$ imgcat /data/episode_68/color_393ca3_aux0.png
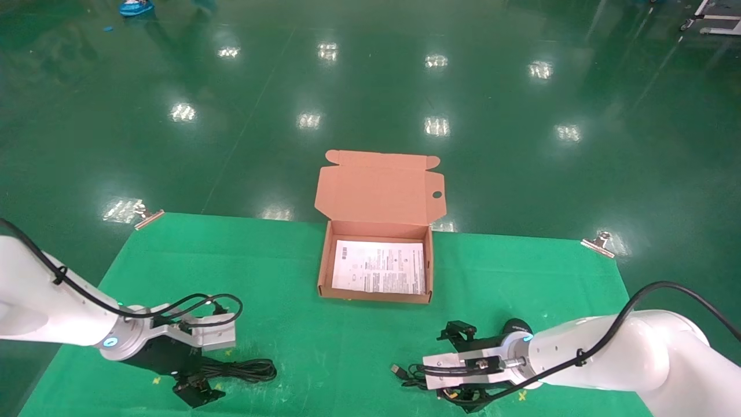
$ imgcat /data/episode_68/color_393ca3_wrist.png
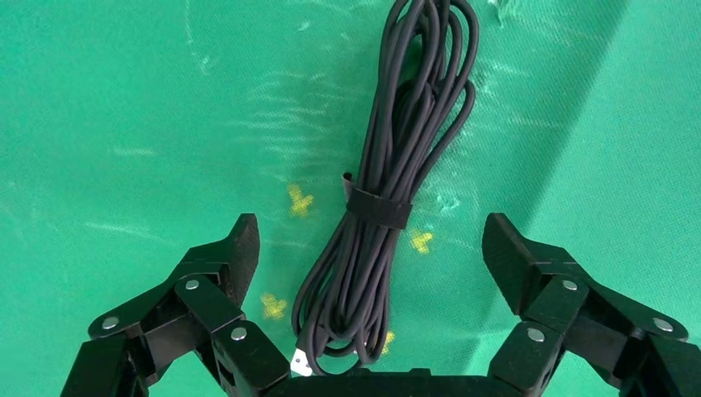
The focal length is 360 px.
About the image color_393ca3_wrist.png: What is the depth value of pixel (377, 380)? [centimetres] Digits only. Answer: 7.2
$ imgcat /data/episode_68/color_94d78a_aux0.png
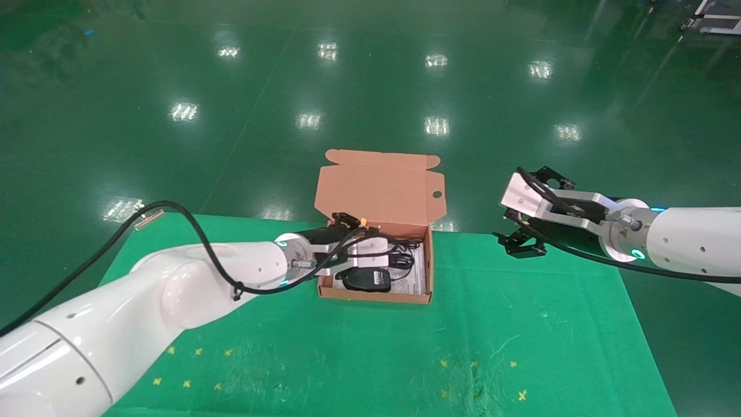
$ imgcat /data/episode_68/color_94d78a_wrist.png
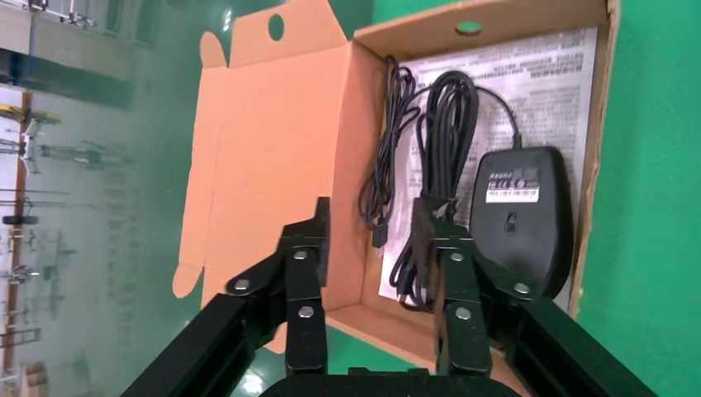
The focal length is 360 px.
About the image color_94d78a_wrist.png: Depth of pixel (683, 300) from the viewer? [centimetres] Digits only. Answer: 18.4
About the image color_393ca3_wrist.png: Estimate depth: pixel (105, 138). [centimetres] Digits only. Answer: 17.6
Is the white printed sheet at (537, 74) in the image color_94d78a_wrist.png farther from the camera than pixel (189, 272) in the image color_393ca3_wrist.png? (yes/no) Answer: yes
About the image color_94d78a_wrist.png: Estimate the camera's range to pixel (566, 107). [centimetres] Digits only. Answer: 21.6
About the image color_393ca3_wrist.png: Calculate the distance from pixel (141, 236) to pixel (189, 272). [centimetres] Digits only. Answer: 9.6
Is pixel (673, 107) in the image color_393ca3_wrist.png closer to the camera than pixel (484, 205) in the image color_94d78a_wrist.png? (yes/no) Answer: yes
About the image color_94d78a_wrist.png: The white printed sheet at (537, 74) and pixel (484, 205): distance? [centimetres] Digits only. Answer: 9.0
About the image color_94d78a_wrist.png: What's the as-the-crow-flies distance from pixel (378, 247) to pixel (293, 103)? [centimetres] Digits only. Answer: 15.1
